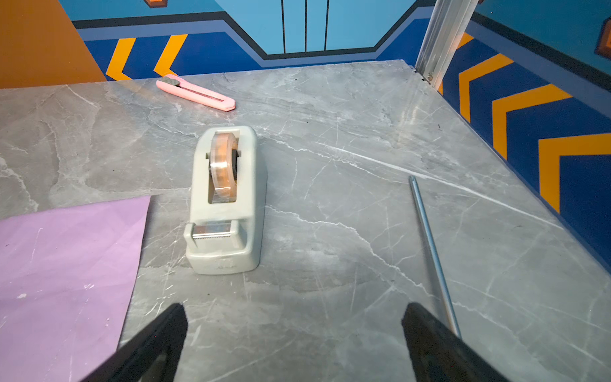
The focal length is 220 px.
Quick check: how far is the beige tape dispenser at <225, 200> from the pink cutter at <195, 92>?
That's roughly 24.0 centimetres.
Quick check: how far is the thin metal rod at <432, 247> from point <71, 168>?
That's roughly 37.6 centimetres.
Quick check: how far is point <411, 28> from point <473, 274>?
That's roughly 39.7 centimetres.
